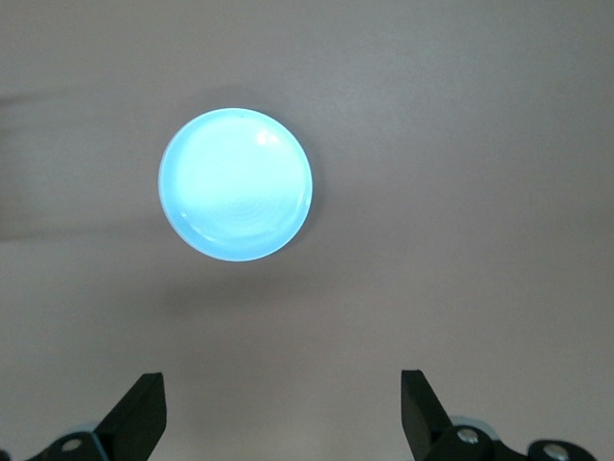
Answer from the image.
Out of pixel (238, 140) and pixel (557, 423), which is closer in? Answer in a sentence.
Pixel (238, 140) is nearer.

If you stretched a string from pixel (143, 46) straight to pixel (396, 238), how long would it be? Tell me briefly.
Somewhere around 385 mm.

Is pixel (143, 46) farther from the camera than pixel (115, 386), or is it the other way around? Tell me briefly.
Pixel (115, 386).

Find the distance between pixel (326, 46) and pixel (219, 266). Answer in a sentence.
I'd say 302 mm.

